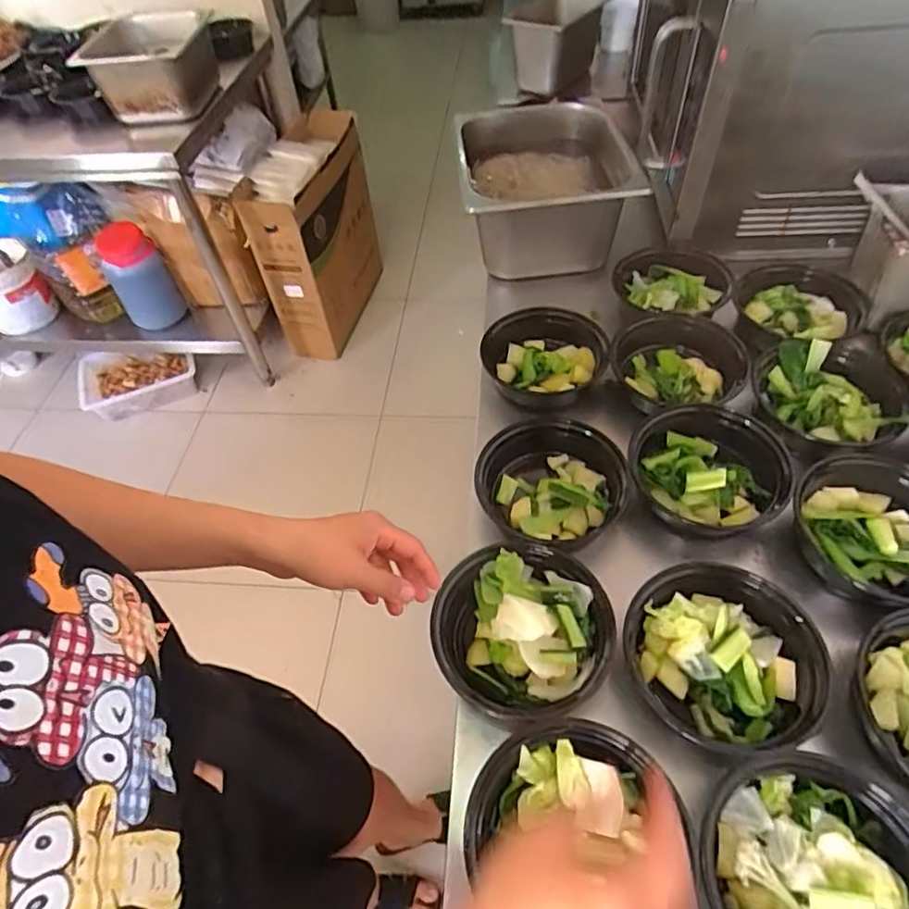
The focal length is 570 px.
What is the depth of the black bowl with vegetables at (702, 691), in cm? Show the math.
Edge pixels: (623, 659), (829, 659)
Actual span: about 18.8 cm
Apparent span = 829 - 623 = 206 px
Depth = focal length * actual span / apparent span = 570 * 18.8 / 206 = 52.0 cm
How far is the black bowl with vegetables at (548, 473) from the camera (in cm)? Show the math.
Edge pixels: (473, 481), (629, 481)
Actual span: about 17.6 cm
Apparent span = 629 - 473 = 156 px
Depth = focal length * actual span / apparent span = 570 * 17.6 / 156 = 64.3 cm
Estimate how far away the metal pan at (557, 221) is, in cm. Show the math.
Edge pixels: (461, 190), (651, 190)
Actual span: about 31.4 cm
Apparent span = 651 - 461 = 190 px
Depth = focal length * actual span / apparent span = 570 * 31.4 / 190 = 94.2 cm
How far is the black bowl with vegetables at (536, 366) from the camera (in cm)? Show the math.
Edge pixels: (480, 359), (608, 359)
Actual span: about 17.3 cm
Apparent span = 608 - 480 = 128 px
Depth = focal length * actual span / apparent span = 570 * 17.3 / 128 = 77.0 cm
